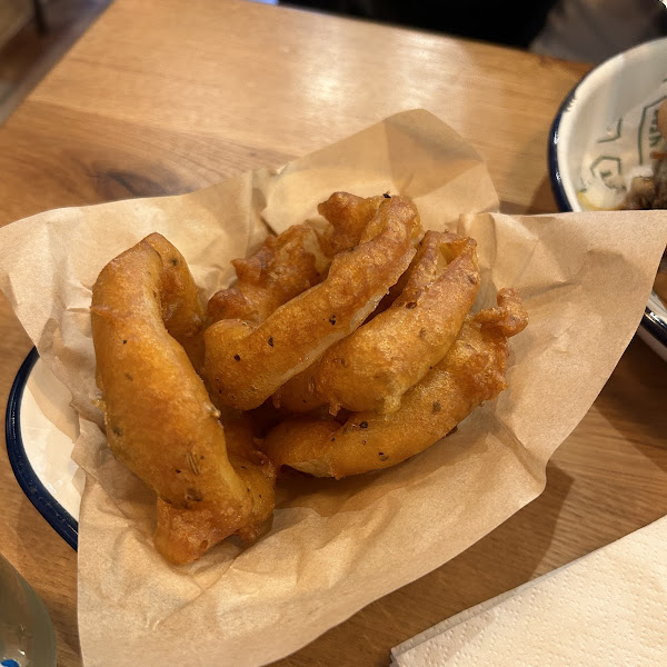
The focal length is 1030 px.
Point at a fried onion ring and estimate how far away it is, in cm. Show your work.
Location: (171, 405)
Edge pixels: (122, 254), (216, 543)
Span in the image = √((216 − 122)² + (543 − 254)²) = 304 px
Real span ≈ 10.5 cm
Distance from the camera = focal length × real span / span in the image = 1030 × 10.5 / 304 = 35.6 cm
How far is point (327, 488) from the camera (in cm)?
40.4
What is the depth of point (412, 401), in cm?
37.7
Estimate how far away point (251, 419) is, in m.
0.42
